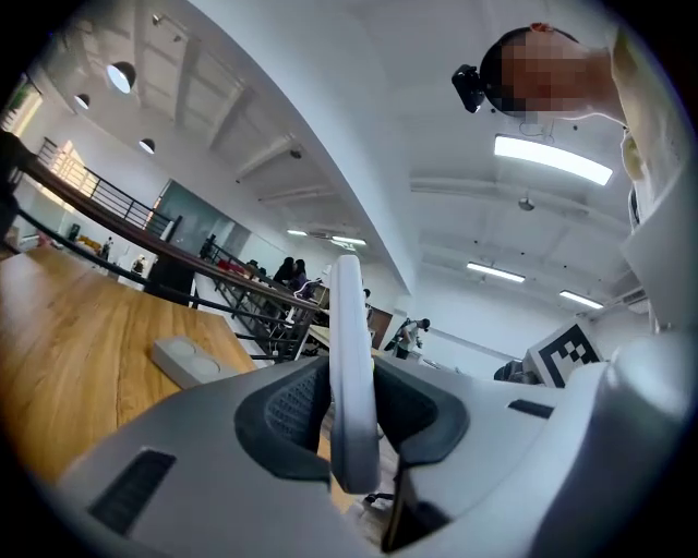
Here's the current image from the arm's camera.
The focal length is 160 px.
The z-distance from the camera to the point at (x=388, y=172) is 2.11 meters.
The direct distance between the point at (x=376, y=177) and the point at (x=492, y=232) works out to 2.85 meters.
From the lens, the point at (x=376, y=177) is about 1.90 meters away.
